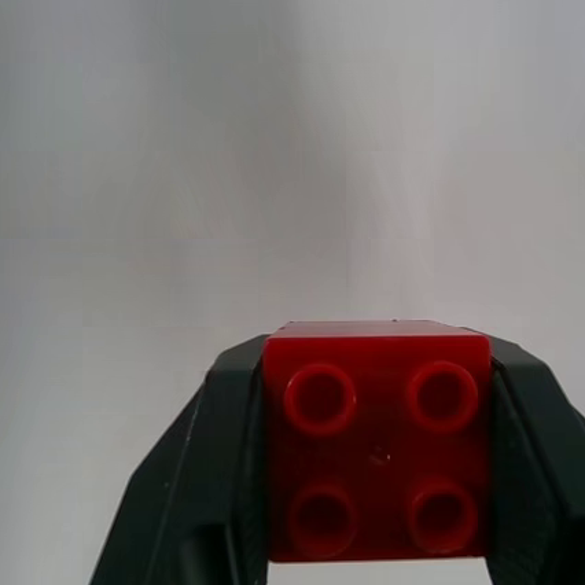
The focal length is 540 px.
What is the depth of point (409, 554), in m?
0.07
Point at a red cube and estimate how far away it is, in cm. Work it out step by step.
Pixel: (378, 404)
Edge pixels: (268, 442), (489, 438)
Apparent span = √((489 - 268)² + (442 - 438)²) = 221 px
Real span ≈ 3.0 cm
Depth = focal length × real span / apparent span = 540 × 3.0 / 221 = 7.3 cm
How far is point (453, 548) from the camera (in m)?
0.07
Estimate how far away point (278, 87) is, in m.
0.18
